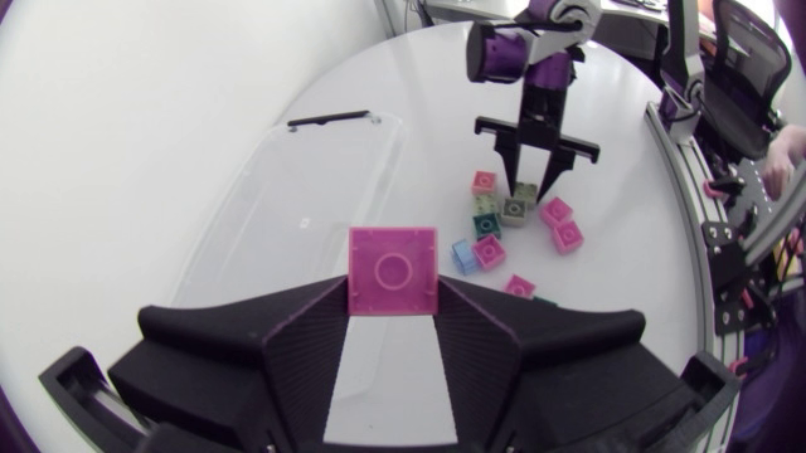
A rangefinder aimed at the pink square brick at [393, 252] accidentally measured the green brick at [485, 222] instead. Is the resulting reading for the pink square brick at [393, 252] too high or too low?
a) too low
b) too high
b
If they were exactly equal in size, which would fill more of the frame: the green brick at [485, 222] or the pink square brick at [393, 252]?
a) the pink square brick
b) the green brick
a
